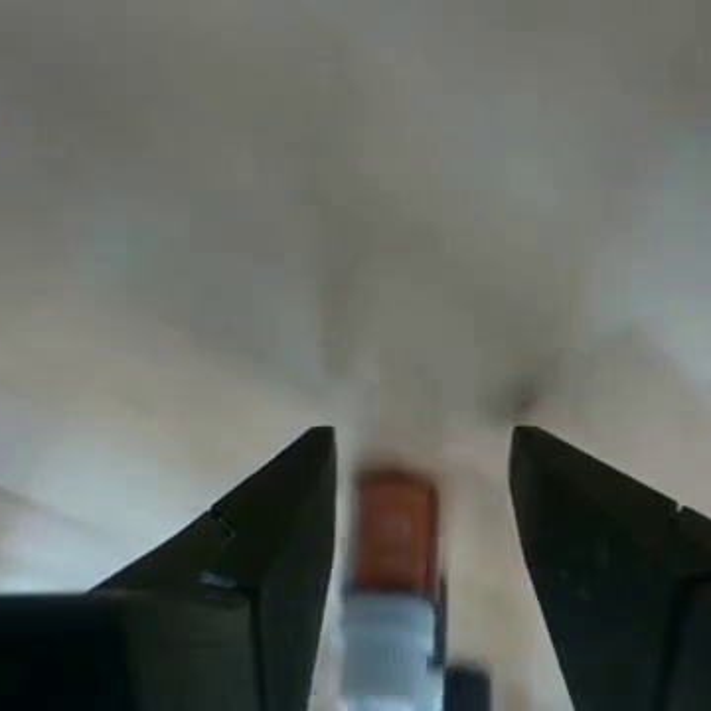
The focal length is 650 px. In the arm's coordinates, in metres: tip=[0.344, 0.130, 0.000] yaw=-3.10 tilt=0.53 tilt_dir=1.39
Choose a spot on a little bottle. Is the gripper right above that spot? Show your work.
Little bottle: at (394, 563)
Spot straight below the gripper: (441, 427)
Offset right in the picture ≈ -0.006 m
Offset up in the picture ≈ -0.018 m
Picture right, in the arm's axes = (cos(yaw), sin(yaw)) = (cos(-3.10), sin(-3.10)) = (-0.999, -0.042)
Picture up, in the arm's axes = (-sin(yaw), cos(yaw)) = (0.042, -0.999)
Move = offset right × picture right + offset up × picture up = -0.006 × (-0.999, -0.042) + (-0.018) × (0.042, -0.999) = (0.005, 0.018) m
Goal = tip + move = (0.344, 0.130) + (0.005, 0.018) = (0.349, 0.148) m
Distance to move = √(0.005² + 0.018²) = 0.019 m
Lined up (within 0.02 m)? 0.019 < 0.02, so yes
